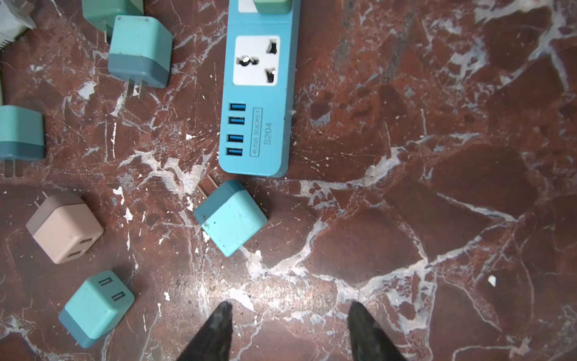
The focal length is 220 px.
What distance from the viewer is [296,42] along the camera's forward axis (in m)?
0.180

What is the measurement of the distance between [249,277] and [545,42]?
0.286 metres

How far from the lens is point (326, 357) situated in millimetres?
185

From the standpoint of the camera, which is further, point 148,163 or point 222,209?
point 148,163

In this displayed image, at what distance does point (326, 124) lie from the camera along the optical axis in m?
0.187

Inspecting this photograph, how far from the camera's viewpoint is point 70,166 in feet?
0.732

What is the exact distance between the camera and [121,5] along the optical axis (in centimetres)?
18.7

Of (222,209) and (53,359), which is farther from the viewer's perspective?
(53,359)

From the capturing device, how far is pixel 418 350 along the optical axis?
17.5 cm

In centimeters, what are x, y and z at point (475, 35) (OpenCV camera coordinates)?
(14.3, -10.4, 17.2)

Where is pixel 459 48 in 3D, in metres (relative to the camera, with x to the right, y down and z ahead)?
(0.132, -0.095, 0.173)

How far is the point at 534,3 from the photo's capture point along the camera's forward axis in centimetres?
16.6

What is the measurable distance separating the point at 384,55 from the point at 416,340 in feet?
0.713

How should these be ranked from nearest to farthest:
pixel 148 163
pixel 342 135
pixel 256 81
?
pixel 256 81, pixel 342 135, pixel 148 163

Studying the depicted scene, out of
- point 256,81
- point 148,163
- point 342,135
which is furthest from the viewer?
point 148,163

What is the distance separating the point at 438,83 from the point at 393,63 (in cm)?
3.8

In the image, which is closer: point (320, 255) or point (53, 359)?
point (320, 255)

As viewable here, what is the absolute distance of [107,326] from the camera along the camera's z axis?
7.61 inches

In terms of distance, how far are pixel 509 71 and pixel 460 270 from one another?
145mm

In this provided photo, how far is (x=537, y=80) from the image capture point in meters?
0.166

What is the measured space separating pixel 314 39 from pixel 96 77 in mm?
214

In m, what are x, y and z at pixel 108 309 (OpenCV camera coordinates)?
(-0.156, 0.104, 0.187)
